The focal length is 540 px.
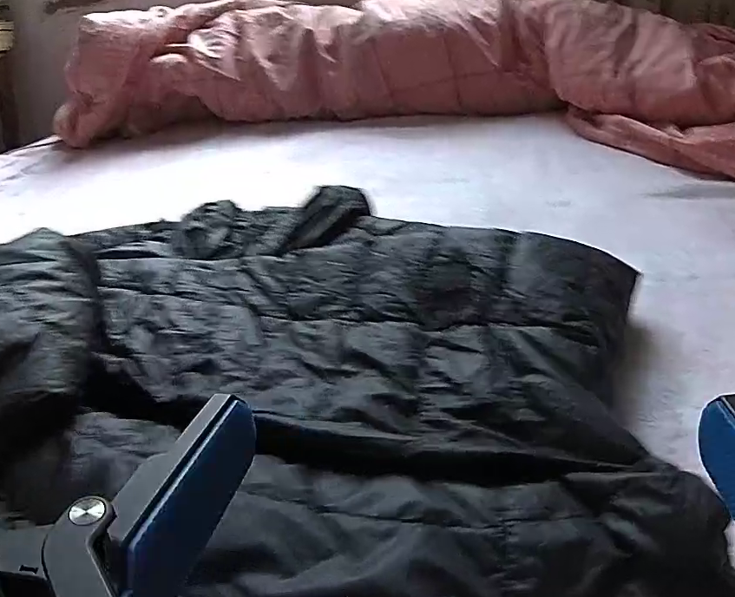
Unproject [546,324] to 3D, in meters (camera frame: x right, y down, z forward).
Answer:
(0.088, 0.014, 0.255)

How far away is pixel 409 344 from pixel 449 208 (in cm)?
26.0

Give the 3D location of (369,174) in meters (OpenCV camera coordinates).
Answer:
(0.000, -0.140, 0.599)

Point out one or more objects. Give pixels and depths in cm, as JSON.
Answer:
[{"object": "bed", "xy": [567, 197], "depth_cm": 50.5}, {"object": "rumpled pink duvet", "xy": [481, 58], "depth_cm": 79.1}, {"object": "black padded jacket", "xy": [351, 396], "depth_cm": 24.8}]

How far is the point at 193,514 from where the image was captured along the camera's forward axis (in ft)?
0.292

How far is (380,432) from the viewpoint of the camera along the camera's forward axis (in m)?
0.204

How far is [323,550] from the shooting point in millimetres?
152

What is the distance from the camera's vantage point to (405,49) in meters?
0.791

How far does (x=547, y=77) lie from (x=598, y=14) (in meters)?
0.138

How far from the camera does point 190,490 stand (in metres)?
0.089

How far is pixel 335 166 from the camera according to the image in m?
0.639

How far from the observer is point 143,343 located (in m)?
0.306

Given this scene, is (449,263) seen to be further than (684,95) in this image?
No

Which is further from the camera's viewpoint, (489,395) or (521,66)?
(521,66)

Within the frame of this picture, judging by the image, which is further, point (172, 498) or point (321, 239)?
point (321, 239)

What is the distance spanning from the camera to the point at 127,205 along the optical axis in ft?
1.911

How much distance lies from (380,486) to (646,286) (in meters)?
0.276

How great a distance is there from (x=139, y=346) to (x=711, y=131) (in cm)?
64.2
